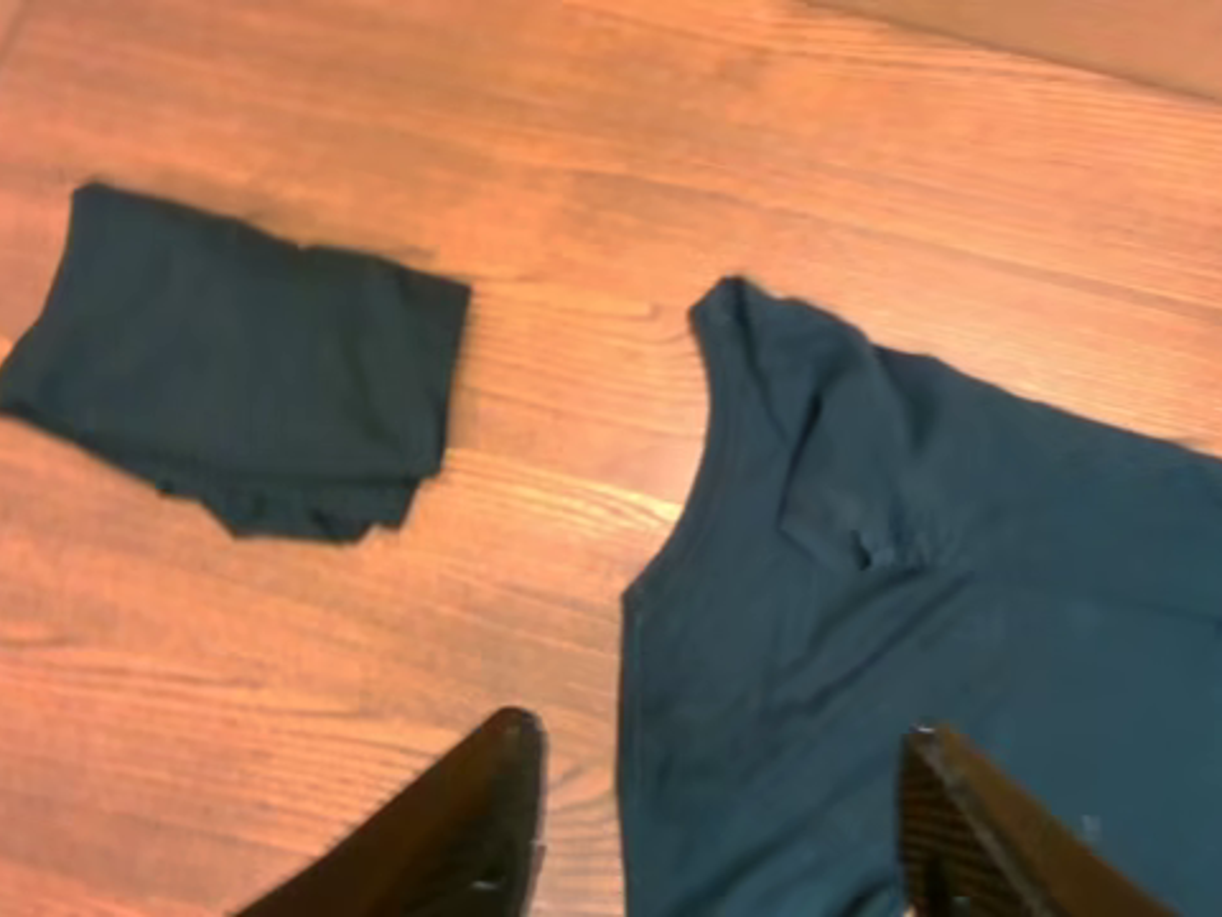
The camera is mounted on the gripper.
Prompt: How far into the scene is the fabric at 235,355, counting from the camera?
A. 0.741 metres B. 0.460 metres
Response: B

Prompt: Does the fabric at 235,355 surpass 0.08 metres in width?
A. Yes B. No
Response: A

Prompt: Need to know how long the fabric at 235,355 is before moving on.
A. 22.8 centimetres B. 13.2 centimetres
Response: A

